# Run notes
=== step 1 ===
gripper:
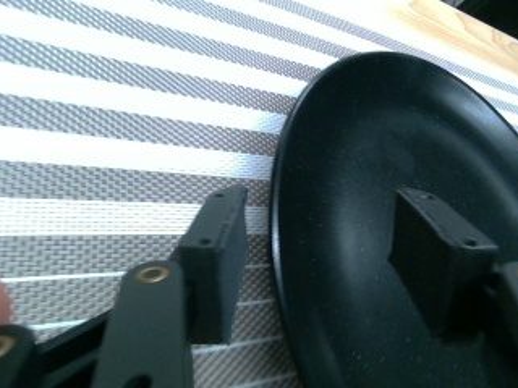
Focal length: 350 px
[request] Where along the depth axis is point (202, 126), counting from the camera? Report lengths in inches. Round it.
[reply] 6
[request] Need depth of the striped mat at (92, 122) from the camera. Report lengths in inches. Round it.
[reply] 5
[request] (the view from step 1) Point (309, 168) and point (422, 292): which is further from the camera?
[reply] point (309, 168)
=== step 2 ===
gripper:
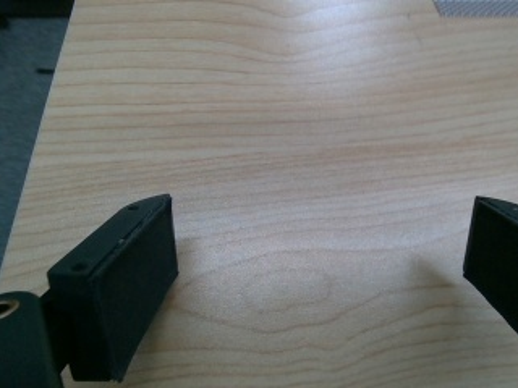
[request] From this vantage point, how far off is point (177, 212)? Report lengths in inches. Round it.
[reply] 4
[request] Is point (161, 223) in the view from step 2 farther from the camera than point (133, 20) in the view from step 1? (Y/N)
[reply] N
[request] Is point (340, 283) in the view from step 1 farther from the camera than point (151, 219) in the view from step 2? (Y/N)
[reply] Y
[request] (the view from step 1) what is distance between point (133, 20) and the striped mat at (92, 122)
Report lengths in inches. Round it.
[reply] 2
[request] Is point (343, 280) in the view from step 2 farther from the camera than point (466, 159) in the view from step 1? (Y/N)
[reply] N
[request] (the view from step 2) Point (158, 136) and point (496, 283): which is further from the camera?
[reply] point (158, 136)
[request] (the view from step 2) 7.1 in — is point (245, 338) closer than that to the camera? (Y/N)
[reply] Y
